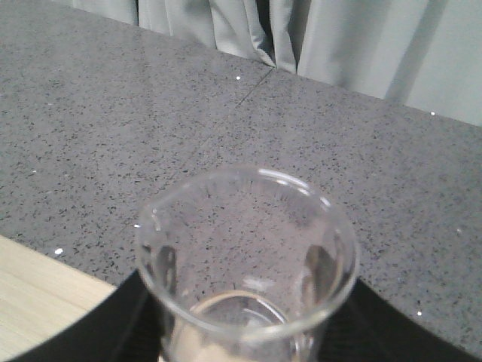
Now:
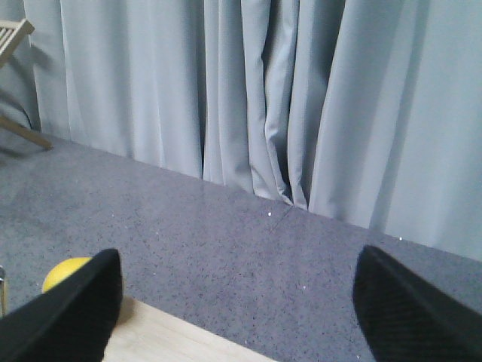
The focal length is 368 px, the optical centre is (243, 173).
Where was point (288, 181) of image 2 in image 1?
[268, 27]
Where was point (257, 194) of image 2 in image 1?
[220, 49]
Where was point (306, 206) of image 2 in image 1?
[294, 66]
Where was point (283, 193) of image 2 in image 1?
[260, 46]
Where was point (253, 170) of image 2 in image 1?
[214, 8]
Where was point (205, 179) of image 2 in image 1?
[141, 25]
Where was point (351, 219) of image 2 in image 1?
[359, 86]
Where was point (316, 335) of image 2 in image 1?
hidden
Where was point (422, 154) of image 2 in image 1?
out of view
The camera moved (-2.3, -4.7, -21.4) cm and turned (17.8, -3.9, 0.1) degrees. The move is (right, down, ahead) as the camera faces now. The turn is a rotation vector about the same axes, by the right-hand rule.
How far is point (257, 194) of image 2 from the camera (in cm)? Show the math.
Same point in image 1: (220, 49)
Lens distortion: small
Without the rotation = (220, 49) rotated by (-17.8, 3.9, -0.1) degrees = (246, 168)
Parallax in y = 168 - 194 = -26 px
Pixels from centre = 168 - 173 = -5 px
Depth = (focal length * move down - pixels from centre * move ahead) / parallax = (368 * (-4.7) - (-5) * (-21.4)) / (-26) = (-1729.6 - 107) / (-26) = -1836.6 / (-26) = 70.6 cm
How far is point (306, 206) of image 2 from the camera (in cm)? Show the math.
Same point in image 1: (294, 66)
Lens distortion: small
Without the rotation = (294, 66) rotated by (-17.8, 3.9, -0.1) degrees = (317, 183)
Parallax in y = 183 - 206 = -23 px
Pixels from centre = 183 - 173 = 10 px
Depth = (focal length * move down - pixels from centre * move ahead) / parallax = (368 * (-4.7) - 10 * (-21.4)) / (-23) = (-1729.6 - (-214)) / (-23) = -1515.6 / (-23) = 65.9 cm
